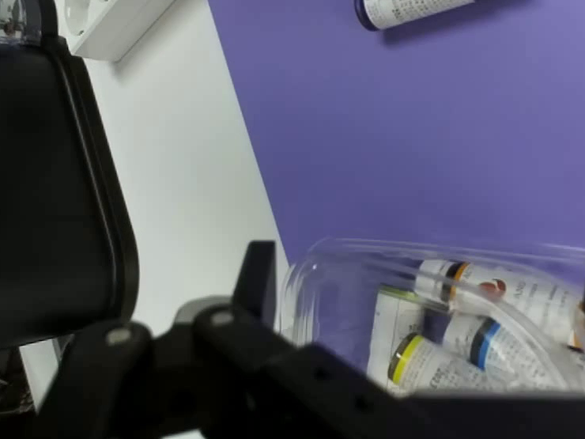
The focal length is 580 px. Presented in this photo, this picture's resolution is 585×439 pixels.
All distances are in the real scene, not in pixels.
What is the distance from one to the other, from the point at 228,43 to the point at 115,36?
108 mm

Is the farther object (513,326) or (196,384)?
(513,326)

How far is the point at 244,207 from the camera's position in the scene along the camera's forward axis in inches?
14.93

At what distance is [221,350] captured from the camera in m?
0.107

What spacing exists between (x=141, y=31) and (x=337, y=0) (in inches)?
7.26

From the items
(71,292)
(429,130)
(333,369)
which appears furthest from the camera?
(71,292)

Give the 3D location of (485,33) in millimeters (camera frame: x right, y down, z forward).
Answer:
(88, -85, 257)

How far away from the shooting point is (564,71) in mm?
236

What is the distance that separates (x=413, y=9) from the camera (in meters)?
0.263

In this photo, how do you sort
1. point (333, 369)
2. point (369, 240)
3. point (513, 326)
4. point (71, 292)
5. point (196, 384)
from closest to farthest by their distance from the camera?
point (333, 369)
point (196, 384)
point (513, 326)
point (369, 240)
point (71, 292)

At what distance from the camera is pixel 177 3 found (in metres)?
0.408

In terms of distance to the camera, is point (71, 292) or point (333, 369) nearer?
point (333, 369)

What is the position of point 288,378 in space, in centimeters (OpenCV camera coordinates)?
(0.0, 2.5, 9.1)

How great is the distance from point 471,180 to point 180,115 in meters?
0.229

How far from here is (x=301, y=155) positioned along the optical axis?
0.341 metres

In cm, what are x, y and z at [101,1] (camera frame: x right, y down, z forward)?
(-13.1, -15.1, 40.4)

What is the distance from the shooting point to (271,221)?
363 mm

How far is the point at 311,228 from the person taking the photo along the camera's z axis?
1.118 ft

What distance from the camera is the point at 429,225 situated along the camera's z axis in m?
0.287

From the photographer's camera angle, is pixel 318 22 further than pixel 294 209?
No

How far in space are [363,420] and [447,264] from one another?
19.2 centimetres

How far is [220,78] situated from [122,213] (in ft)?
0.505

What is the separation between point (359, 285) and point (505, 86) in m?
0.128
